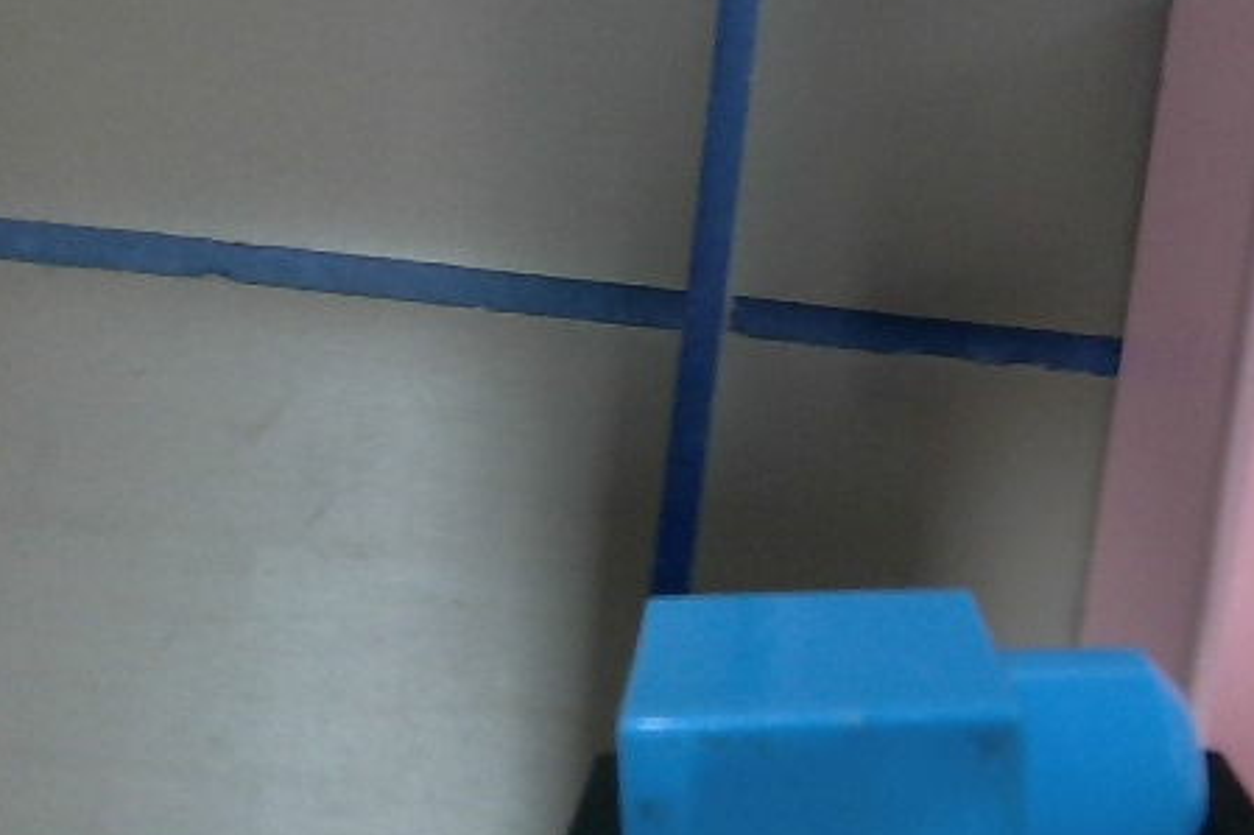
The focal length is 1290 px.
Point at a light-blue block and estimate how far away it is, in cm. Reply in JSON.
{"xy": [819, 747], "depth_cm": 13.2}
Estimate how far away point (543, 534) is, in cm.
33.3
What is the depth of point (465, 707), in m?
0.335
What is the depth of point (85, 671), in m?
0.329
